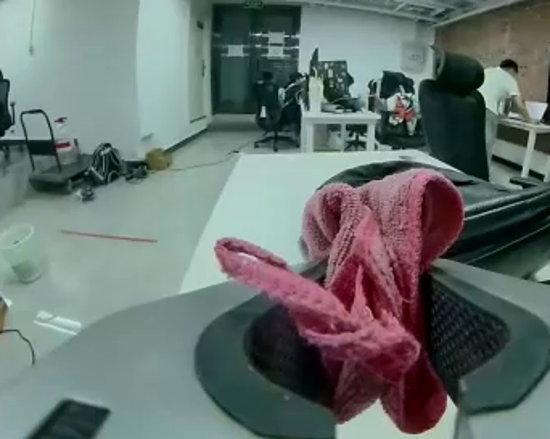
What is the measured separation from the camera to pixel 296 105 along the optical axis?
3434 mm

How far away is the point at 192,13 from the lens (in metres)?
3.22

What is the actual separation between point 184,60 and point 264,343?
4.38 meters

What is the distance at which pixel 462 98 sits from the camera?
652 millimetres

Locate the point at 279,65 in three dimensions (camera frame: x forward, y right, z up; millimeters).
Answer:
(4289, -103, 2972)

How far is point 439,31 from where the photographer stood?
3244mm

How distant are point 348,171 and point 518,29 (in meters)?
3.94

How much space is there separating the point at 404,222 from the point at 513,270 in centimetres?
17.4

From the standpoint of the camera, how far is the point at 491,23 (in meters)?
1.89

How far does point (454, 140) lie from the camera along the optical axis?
0.68 meters

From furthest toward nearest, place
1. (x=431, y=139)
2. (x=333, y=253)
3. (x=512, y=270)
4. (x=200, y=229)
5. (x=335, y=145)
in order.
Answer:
(x=335, y=145) → (x=200, y=229) → (x=431, y=139) → (x=512, y=270) → (x=333, y=253)

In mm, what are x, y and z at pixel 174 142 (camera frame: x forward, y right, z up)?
(3650, -1534, 1047)

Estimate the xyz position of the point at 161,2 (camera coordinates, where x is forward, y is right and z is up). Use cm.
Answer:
(242.6, -171.5, 250.8)

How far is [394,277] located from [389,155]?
722 millimetres

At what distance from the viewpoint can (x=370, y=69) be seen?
4.03 m

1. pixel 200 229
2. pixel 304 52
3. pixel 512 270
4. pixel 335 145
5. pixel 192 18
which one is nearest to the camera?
pixel 512 270

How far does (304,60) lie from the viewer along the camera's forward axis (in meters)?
4.14

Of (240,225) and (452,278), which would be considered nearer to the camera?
(452,278)

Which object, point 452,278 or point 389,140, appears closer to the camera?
point 452,278

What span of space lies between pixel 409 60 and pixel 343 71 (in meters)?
3.87

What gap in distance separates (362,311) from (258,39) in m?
5.28

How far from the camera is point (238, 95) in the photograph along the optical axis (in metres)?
4.71
